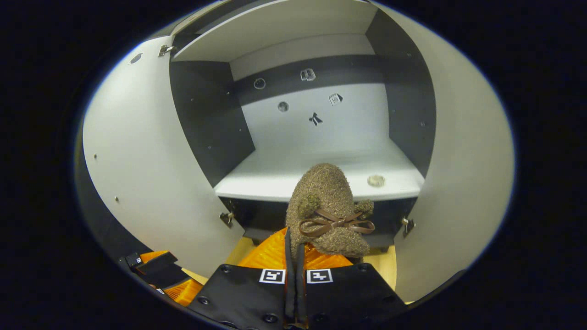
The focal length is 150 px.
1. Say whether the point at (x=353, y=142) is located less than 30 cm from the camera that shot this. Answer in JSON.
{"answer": false}
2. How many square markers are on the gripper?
Two markers.
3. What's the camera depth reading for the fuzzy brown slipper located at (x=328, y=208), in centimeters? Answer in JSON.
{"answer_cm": 12.2}
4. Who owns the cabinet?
I can't tell from the photo who owns it.
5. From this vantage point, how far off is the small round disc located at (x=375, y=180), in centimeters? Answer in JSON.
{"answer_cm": 24.5}
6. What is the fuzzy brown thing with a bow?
It looks like a slipper.
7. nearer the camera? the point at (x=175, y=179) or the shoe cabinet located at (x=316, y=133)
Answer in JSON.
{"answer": "point at (x=175, y=179)"}
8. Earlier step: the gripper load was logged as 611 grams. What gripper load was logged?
The logged gripper load was 611 grams.
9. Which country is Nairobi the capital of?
Kenya
